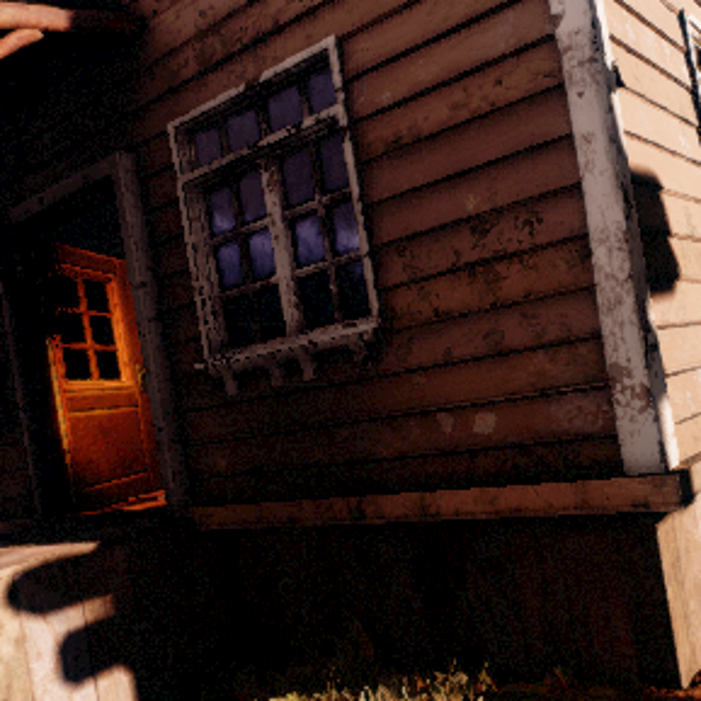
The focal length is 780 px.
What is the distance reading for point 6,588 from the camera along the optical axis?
4.16 m

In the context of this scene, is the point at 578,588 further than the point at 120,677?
No

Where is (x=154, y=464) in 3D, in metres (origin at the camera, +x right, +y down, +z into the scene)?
(-1.76, 1.08, 7.68)

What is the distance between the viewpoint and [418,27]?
371 centimetres

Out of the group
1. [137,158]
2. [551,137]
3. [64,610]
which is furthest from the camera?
[137,158]

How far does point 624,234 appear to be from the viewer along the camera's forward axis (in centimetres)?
304

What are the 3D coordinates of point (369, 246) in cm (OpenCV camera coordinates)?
(13, -52, 397)

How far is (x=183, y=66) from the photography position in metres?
4.91

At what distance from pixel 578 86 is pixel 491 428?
1.55 metres

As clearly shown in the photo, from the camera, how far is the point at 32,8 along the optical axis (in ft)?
15.2

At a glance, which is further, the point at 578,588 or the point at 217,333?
the point at 217,333

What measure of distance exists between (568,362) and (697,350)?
2.52 feet

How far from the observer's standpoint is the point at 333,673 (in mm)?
3951

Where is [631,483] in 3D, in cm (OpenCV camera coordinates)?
(115, 54, 299)

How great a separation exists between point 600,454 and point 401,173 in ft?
5.47

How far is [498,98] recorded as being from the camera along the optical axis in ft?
11.2

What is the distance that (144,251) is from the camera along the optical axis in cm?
524

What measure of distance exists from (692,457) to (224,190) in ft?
10.5

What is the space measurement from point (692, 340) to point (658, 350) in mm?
537

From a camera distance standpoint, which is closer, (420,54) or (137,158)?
(420,54)

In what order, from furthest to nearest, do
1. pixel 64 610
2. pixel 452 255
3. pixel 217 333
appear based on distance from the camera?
pixel 217 333
pixel 64 610
pixel 452 255

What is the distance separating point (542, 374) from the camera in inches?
132

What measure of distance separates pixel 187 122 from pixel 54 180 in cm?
154
